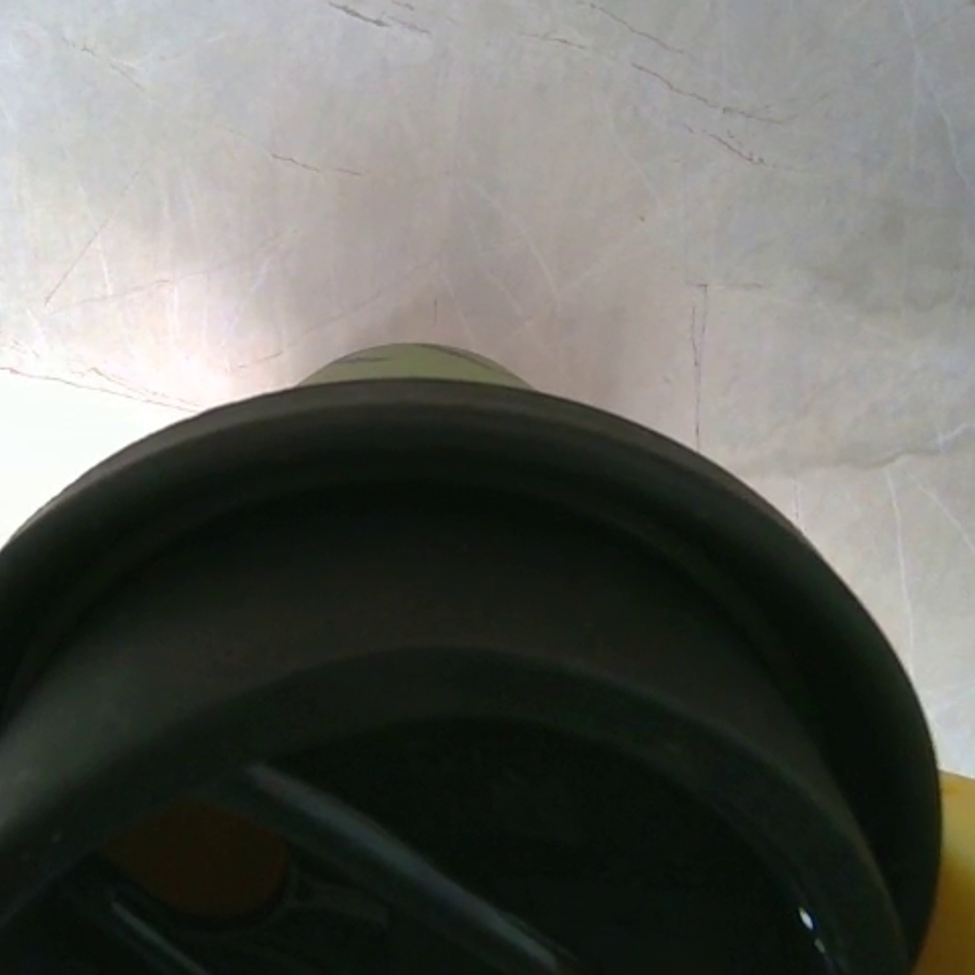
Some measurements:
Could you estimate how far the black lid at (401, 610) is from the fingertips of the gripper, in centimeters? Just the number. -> 4.9
